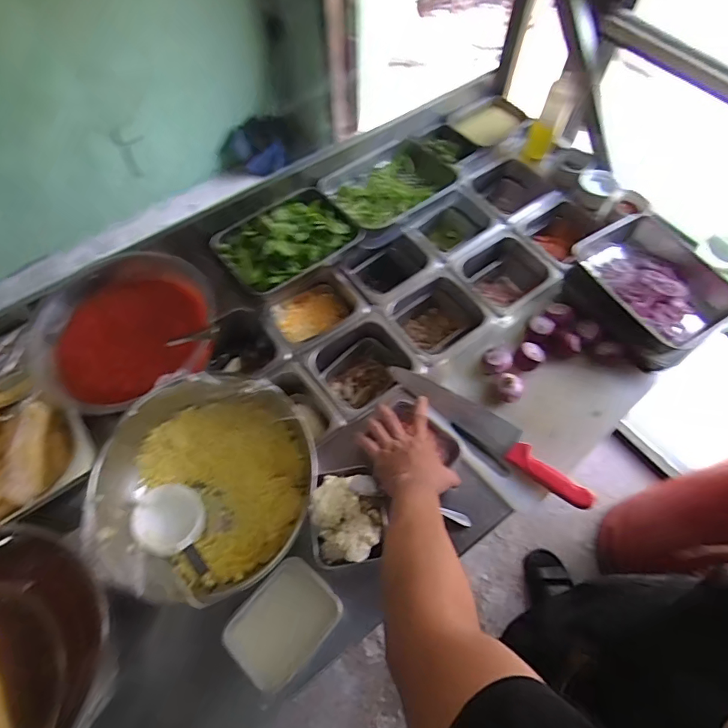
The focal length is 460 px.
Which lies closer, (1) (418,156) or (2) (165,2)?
(1) (418,156)

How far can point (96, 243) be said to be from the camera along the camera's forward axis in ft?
6.510

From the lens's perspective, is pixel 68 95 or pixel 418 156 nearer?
pixel 418 156

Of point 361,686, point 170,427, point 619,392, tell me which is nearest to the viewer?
point 170,427

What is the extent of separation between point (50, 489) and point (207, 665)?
36.4 cm

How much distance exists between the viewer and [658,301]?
788 millimetres

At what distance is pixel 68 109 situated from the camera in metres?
1.610

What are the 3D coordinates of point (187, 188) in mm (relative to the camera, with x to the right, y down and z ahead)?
(-790, -787, 2077)

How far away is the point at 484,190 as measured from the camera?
105.9 centimetres

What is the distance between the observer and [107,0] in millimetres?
1394

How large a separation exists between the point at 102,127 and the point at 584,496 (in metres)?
1.983

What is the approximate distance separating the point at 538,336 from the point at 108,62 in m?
1.697

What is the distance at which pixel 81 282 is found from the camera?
78.8 centimetres

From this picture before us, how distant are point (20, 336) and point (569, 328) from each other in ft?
3.078

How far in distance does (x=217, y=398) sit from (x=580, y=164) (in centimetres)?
95.6

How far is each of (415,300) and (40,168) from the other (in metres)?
1.595

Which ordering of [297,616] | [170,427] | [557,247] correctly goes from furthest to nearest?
[557,247] → [170,427] → [297,616]

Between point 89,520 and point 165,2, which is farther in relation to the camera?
point 165,2

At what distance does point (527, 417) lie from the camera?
75.5cm

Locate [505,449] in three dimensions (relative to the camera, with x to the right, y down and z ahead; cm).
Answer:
(22.5, 13.6, 73.8)

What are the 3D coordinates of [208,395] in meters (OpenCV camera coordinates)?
(-0.231, 0.047, 0.689)

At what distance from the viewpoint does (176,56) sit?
1.644m

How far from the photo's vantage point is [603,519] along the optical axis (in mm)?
1416
